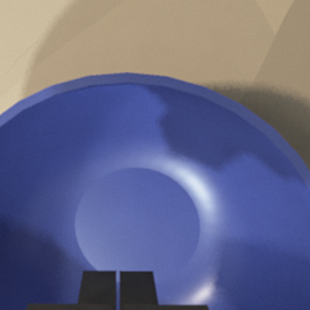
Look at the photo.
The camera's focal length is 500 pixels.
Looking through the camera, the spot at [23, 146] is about 183 millimeters away.
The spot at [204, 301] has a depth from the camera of 213 millimeters.
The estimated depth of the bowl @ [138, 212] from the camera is 210 millimeters.
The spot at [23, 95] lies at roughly 205 millimeters from the camera.
